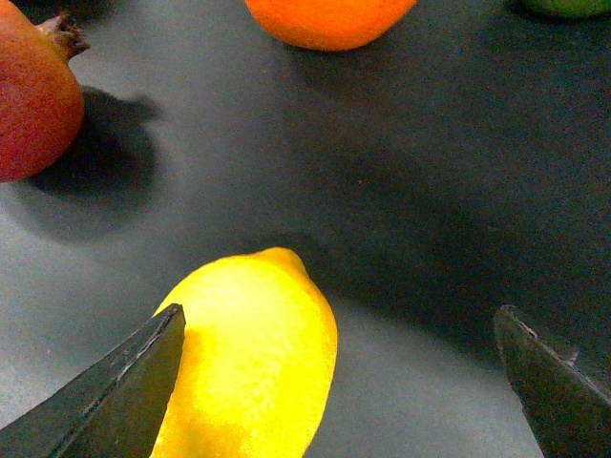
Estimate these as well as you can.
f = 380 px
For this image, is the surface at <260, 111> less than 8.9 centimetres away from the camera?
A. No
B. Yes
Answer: A
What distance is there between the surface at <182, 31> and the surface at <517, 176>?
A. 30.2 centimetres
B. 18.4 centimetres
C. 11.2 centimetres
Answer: B
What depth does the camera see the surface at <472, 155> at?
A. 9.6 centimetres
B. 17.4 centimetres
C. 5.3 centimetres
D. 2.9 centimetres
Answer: B
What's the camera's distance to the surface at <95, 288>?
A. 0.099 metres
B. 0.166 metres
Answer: B
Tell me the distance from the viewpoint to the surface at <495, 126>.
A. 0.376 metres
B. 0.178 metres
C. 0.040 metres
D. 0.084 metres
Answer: B
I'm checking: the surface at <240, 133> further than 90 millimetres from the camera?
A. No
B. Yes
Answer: B
